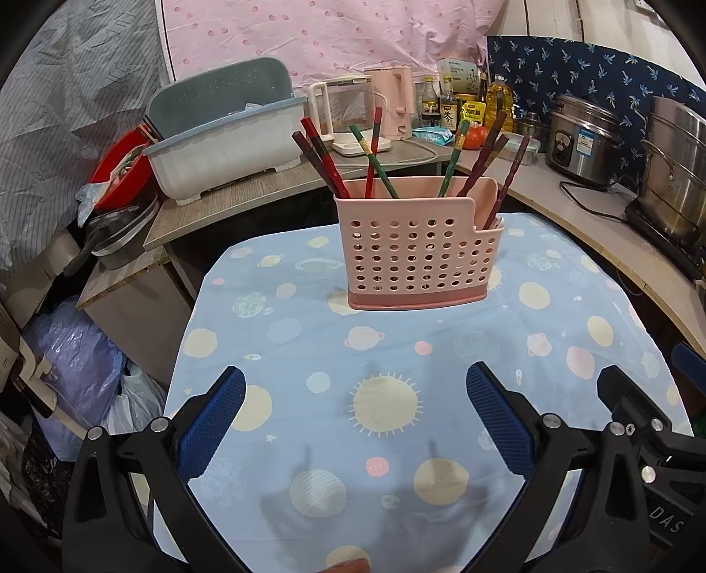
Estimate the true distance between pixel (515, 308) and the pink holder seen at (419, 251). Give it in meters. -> About 0.158 meters.
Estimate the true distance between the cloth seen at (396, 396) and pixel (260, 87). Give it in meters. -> About 0.803 meters.
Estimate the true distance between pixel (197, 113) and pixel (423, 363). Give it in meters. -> About 0.858 meters.
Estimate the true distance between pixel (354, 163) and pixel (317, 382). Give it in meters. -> About 0.509 meters.
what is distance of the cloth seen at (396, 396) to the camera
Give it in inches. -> About 9.7 inches.
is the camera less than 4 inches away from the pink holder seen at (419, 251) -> No.
